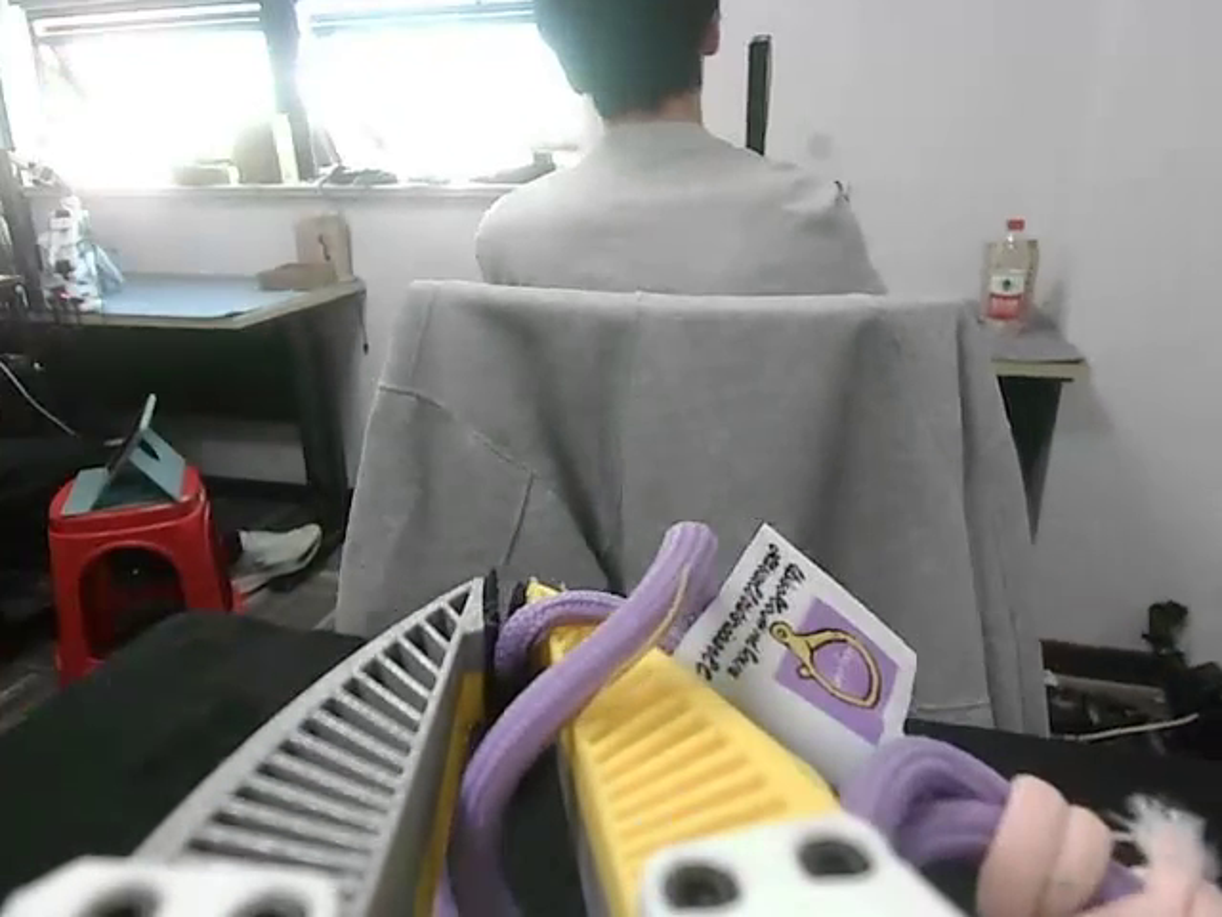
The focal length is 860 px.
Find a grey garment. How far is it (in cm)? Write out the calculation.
Position in the image: (671, 440)
Edges: (367, 433), (1025, 522)
Span in pixels = sqrt((1025 - 367)^2 + (522 - 433)^2) = 664 px
Physical span: about 55.0 cm
Depth = focal length * physical span / span in pixels = 860 * 55.0 / 664 = 71.2 cm
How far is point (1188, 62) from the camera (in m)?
1.582
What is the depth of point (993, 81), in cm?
181.1
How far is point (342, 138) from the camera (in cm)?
241.3
